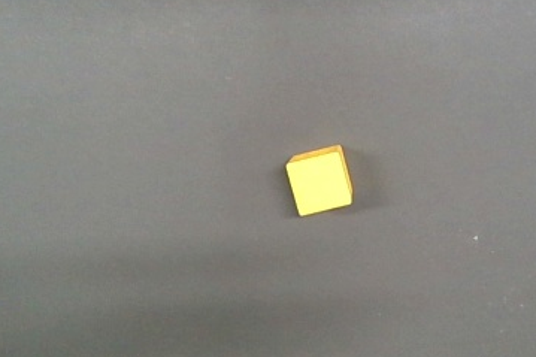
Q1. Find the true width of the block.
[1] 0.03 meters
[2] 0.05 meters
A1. [2]

